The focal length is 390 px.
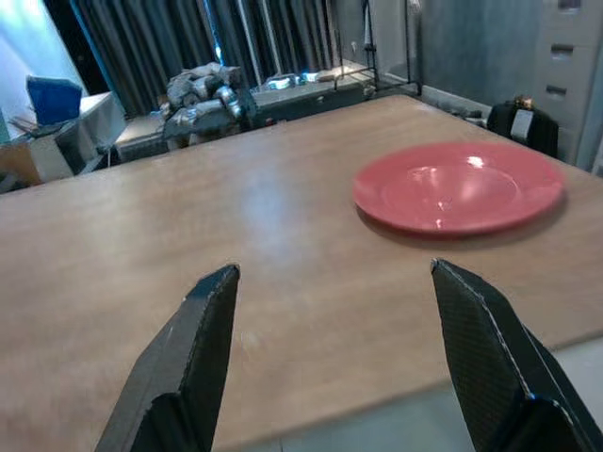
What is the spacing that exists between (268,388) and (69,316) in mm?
214

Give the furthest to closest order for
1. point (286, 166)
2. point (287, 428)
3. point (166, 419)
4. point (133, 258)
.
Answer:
point (286, 166)
point (133, 258)
point (287, 428)
point (166, 419)

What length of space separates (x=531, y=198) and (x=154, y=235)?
390 millimetres

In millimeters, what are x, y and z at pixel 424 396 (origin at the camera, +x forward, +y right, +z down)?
(203, 64, 91)

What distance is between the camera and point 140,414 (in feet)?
0.200

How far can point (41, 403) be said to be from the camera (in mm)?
250

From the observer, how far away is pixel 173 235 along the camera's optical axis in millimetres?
433

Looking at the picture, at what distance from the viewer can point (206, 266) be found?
0.361m

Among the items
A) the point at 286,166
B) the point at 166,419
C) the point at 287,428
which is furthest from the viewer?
the point at 286,166

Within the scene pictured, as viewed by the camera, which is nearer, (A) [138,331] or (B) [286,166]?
(A) [138,331]

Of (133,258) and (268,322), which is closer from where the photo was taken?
(268,322)

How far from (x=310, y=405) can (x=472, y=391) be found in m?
0.146

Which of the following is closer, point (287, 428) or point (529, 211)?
point (287, 428)

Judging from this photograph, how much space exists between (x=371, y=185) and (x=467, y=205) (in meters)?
0.110

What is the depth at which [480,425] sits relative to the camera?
0.077 metres

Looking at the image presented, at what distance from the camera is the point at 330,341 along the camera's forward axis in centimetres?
24.7

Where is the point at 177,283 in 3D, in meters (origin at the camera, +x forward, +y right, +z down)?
(0.345, -0.115, 0.053)

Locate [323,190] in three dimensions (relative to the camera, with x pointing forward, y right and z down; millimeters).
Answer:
(458, 23, -42)

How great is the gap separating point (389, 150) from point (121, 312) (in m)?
0.387

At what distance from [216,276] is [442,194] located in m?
0.327

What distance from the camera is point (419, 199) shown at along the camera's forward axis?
1.251 feet

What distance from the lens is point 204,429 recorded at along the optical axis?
7.5cm

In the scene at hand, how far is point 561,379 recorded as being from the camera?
0.066m
